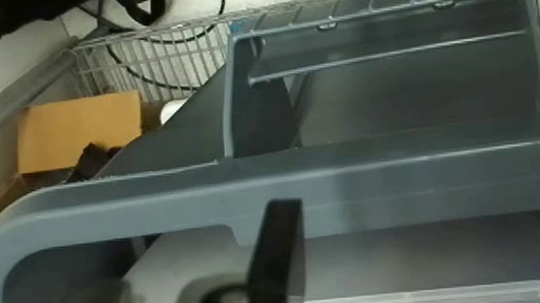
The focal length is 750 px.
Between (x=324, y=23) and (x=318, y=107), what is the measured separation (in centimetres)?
7.0

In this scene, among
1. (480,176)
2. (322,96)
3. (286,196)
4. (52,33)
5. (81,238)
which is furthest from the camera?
(52,33)

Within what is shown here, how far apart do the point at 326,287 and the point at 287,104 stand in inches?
3.78

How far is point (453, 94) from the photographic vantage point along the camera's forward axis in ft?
1.170

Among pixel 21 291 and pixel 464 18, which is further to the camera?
pixel 21 291

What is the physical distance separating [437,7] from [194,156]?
5.23 inches

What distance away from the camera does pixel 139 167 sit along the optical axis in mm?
372

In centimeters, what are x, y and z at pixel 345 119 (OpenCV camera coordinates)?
(3.8, -1.6, 37.2)

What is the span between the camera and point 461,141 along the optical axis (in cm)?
26.5

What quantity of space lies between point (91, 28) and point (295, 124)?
1.066 m

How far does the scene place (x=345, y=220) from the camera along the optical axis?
0.941 ft

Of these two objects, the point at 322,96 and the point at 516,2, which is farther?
the point at 322,96

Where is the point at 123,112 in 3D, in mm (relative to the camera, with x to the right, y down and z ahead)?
(-210, -57, 1131)

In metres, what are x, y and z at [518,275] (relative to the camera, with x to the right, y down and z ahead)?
(0.103, 0.051, 0.299)

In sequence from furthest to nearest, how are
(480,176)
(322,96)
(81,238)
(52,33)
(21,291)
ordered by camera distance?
(52,33), (322,96), (21,291), (81,238), (480,176)

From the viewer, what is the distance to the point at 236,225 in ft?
0.991

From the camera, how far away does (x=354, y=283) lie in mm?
334

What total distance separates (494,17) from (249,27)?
0.111 metres

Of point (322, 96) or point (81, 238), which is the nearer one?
point (81, 238)

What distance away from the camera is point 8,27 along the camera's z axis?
3.530 ft

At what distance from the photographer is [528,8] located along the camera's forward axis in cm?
28.8

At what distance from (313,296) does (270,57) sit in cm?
11.1

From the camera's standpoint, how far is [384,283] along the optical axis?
0.327 metres
